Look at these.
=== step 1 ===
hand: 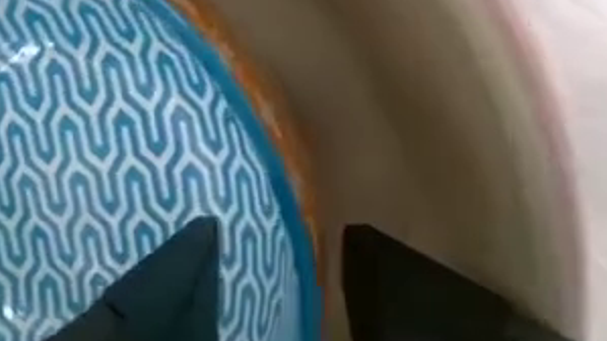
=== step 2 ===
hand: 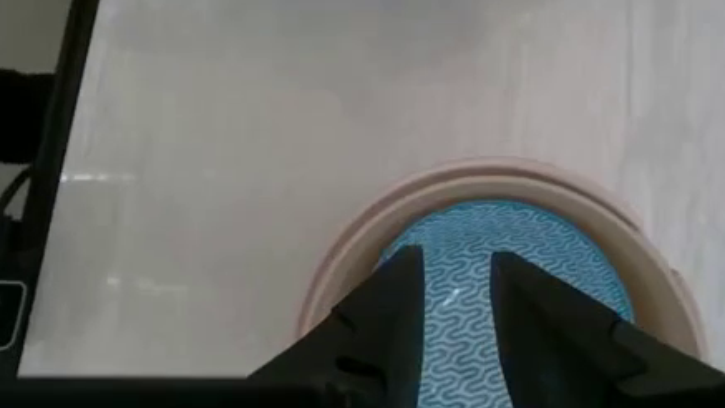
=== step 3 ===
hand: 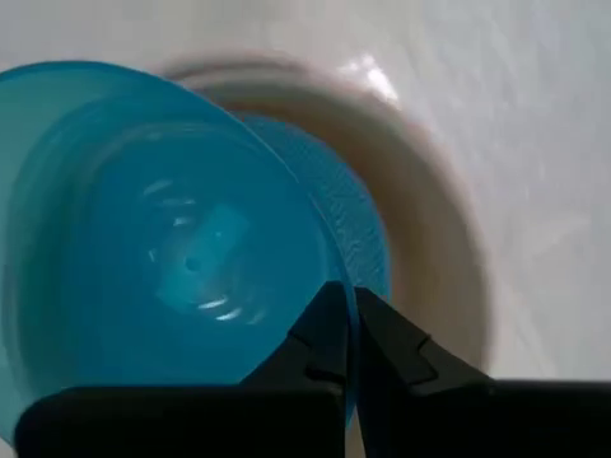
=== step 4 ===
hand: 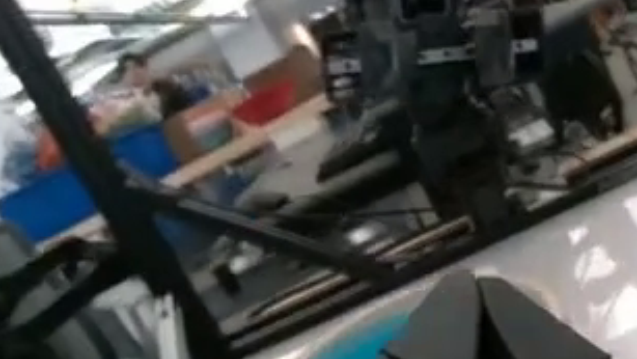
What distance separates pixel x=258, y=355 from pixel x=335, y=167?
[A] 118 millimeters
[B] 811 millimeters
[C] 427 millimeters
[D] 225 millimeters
C
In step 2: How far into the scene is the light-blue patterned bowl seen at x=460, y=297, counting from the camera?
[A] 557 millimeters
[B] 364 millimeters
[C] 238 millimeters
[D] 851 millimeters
C
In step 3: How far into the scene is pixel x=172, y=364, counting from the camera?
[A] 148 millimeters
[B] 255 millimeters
A
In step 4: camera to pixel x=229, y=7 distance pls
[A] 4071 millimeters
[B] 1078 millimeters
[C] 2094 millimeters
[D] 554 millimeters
A
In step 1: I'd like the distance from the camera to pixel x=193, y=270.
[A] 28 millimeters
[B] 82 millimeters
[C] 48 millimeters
B
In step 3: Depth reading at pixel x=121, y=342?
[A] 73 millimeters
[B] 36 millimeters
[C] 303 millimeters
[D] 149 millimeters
D
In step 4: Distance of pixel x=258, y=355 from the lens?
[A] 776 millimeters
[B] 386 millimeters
A
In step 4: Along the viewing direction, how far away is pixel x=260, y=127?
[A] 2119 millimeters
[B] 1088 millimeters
A
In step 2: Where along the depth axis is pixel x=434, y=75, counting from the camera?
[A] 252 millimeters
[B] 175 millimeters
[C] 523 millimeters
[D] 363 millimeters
D
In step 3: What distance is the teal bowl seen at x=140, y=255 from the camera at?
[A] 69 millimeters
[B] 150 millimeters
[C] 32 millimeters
B
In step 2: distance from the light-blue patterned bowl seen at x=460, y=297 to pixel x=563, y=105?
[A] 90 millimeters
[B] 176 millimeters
B
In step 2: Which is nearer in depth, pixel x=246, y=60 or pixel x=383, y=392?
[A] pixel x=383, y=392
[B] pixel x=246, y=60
A
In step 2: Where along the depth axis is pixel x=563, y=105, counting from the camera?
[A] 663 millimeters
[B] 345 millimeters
B
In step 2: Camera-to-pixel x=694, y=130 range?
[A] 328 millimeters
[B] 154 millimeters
A
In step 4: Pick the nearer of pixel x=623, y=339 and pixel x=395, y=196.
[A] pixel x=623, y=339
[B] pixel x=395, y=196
A
